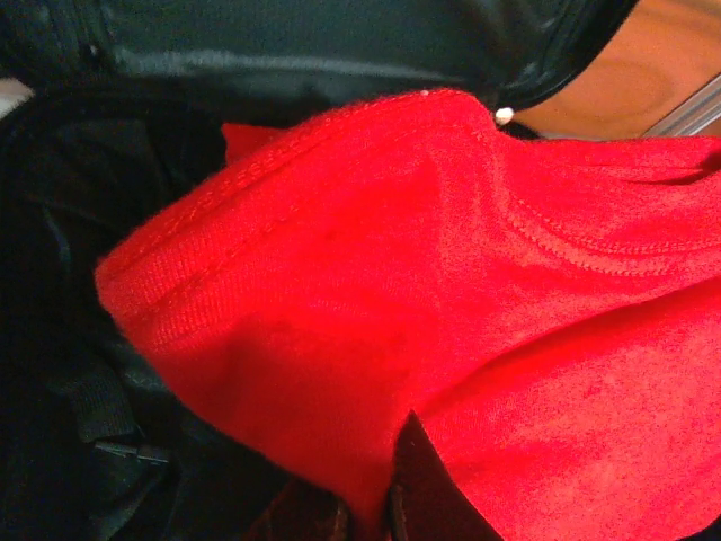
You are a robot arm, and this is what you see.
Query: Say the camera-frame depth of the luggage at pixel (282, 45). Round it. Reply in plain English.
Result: Roughly 25 cm.
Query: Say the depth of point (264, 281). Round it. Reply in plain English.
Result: Roughly 9 cm.
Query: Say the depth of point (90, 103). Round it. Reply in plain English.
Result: Roughly 20 cm.
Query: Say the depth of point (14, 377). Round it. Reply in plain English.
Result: Roughly 16 cm.
